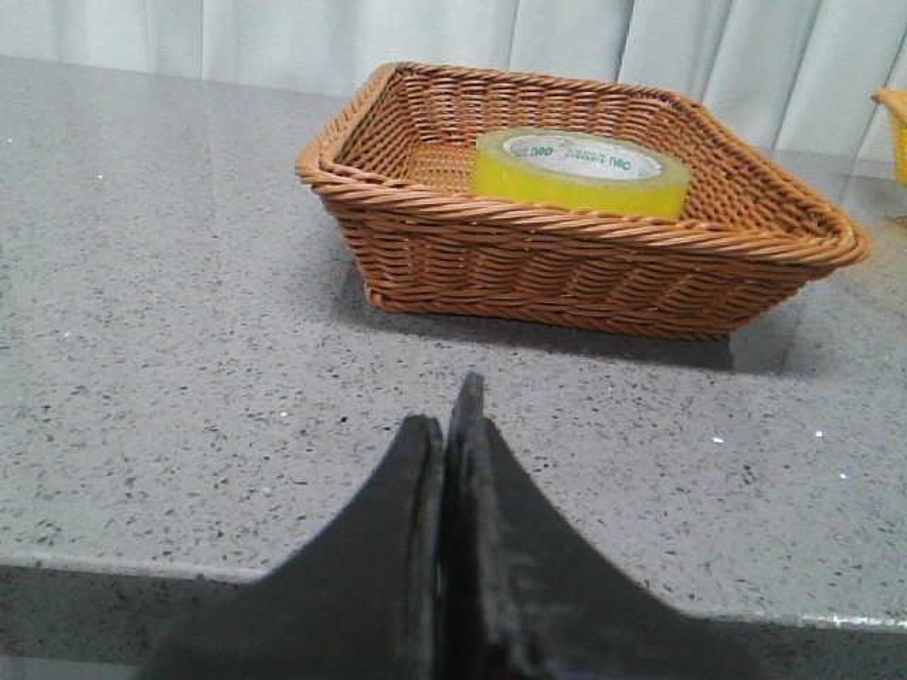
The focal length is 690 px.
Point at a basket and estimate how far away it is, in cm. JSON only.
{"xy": [435, 247], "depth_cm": 28.3}
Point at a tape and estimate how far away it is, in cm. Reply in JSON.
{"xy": [525, 163], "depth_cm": 33.3}
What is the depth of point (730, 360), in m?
0.316
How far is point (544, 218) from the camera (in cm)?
26.4
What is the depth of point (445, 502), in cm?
11.2
